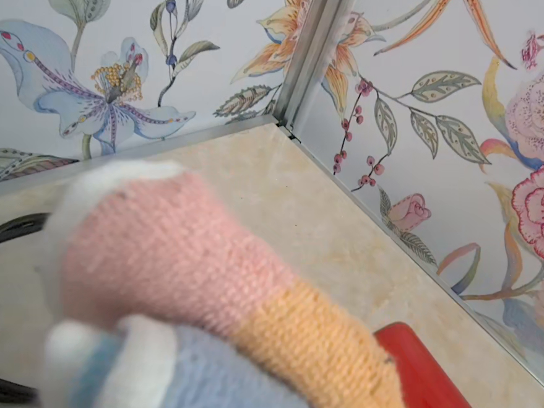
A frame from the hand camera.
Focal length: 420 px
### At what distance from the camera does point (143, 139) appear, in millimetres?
545

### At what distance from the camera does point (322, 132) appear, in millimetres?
689

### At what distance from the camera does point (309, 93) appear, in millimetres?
678

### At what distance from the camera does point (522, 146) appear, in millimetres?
481

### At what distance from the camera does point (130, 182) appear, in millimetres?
67

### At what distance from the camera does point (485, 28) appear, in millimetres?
480

